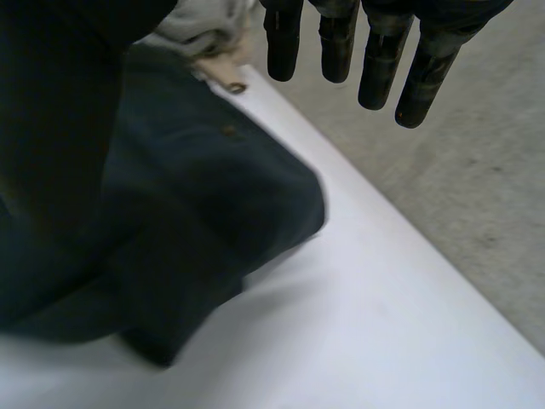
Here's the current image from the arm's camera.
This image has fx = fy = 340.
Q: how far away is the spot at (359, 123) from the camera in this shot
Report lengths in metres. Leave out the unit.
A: 0.709
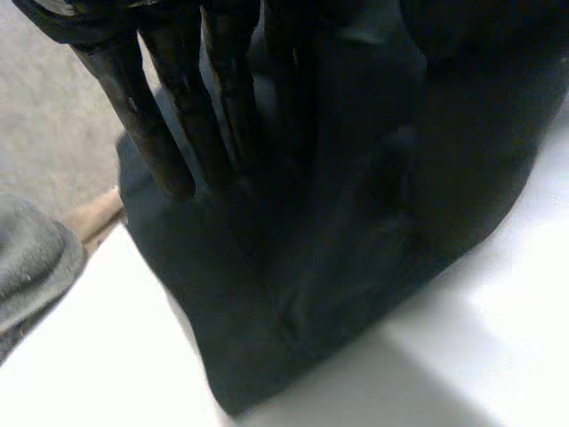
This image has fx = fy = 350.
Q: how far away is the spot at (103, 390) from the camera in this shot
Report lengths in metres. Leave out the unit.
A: 0.177
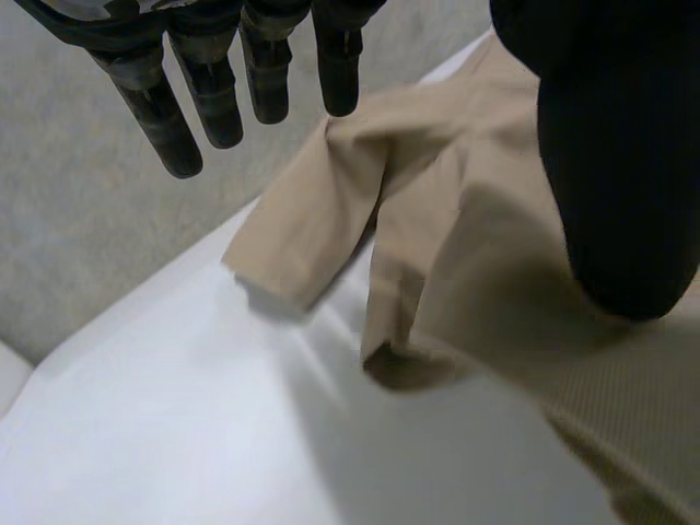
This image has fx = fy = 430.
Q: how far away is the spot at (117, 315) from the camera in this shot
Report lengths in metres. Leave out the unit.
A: 0.541
